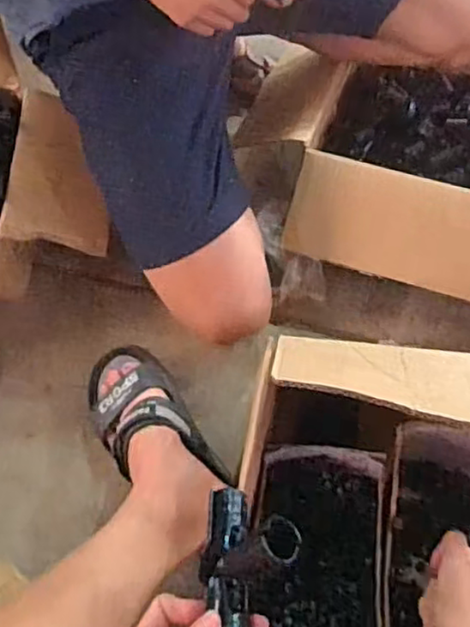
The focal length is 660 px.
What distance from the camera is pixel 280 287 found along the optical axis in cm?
88.6

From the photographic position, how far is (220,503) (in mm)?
547

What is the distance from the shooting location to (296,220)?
887 millimetres

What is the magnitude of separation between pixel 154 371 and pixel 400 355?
285 mm

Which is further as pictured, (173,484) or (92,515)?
(92,515)

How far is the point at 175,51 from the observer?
2.467 feet

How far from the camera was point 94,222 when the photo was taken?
907mm

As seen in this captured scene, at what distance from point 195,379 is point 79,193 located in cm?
30.6

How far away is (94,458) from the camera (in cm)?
81.7

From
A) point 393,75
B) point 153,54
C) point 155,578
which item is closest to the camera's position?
point 155,578

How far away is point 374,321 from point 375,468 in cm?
25.5

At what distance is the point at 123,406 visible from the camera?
77.8 cm

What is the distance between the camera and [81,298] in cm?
92.3

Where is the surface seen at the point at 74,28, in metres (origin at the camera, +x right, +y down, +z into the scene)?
(-0.188, -0.334, 0.767)

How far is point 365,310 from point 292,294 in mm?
111

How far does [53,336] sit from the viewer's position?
90.3cm

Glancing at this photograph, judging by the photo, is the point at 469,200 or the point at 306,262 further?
the point at 306,262

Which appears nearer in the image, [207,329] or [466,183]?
[207,329]

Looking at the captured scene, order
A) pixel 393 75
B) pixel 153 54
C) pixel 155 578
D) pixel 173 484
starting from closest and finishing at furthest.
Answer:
pixel 155 578
pixel 173 484
pixel 153 54
pixel 393 75

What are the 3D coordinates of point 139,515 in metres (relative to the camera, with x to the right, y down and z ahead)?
(-0.091, 0.194, 0.663)

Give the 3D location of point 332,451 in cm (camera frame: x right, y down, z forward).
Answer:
(10.3, 14.5, 70.6)

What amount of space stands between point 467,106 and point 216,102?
0.423 metres

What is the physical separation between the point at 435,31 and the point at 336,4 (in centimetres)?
13.8
